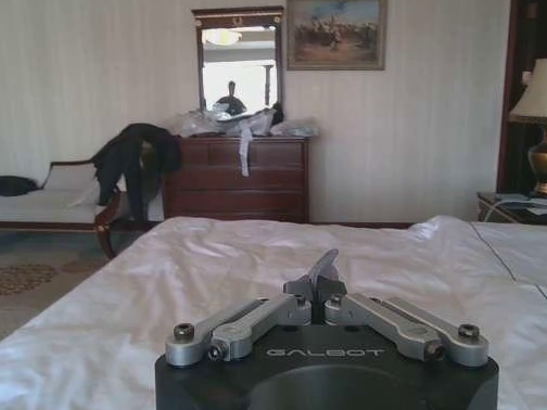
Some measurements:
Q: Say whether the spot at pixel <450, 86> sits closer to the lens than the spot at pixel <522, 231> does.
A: No.
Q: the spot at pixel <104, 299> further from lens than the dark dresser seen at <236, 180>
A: No.
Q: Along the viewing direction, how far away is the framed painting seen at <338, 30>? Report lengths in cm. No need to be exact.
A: 342cm.
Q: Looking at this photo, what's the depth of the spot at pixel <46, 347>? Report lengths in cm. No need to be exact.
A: 90cm.
